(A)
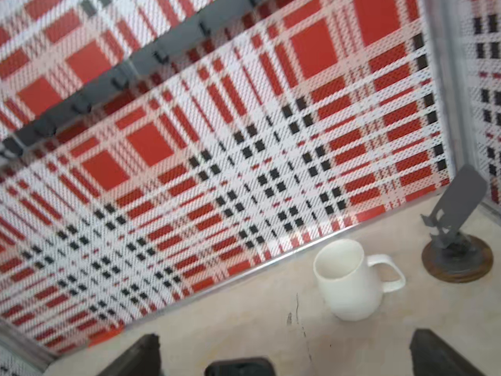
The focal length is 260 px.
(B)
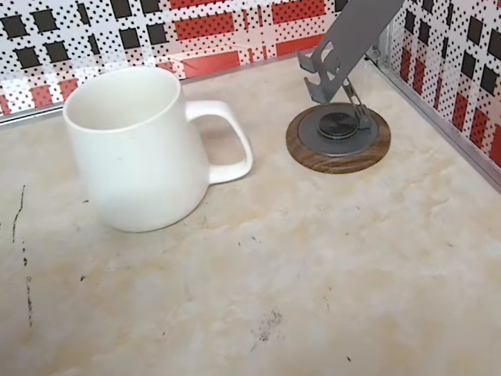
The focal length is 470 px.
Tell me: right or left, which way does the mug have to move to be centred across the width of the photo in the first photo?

left

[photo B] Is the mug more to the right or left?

left

